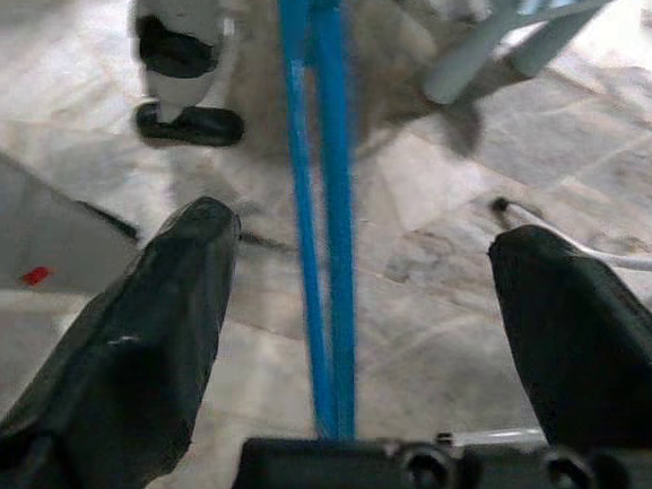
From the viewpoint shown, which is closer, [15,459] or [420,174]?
[15,459]

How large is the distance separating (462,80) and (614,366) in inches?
34.54

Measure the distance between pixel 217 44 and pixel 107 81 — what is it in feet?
1.210

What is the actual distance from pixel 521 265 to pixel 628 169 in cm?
114.4

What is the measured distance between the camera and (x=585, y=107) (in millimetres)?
1006

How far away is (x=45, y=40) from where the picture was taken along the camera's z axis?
0.786m

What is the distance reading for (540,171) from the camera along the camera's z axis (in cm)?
96.1

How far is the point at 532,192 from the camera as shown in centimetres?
95.1

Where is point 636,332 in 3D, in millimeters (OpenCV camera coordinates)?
(43, 12, 62)

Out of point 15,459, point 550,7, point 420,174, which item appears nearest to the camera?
point 15,459

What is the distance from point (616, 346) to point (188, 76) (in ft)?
1.892

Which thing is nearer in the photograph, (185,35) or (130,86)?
(185,35)

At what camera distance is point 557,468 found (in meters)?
0.052

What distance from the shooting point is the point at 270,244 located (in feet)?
2.688

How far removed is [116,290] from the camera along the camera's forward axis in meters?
0.067

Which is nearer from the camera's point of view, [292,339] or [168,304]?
[168,304]

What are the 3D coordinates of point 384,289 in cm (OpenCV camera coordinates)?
(10.9, 8.4, 85.8)

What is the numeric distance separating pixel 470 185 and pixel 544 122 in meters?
0.240

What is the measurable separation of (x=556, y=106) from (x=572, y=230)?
27.7 centimetres

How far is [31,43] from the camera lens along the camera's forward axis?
0.781 m

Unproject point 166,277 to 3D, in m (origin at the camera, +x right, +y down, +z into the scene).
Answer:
(-0.023, 0.005, 0.068)

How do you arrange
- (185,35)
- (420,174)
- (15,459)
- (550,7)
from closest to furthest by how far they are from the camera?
(15,459)
(185,35)
(550,7)
(420,174)

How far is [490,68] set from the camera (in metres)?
0.961
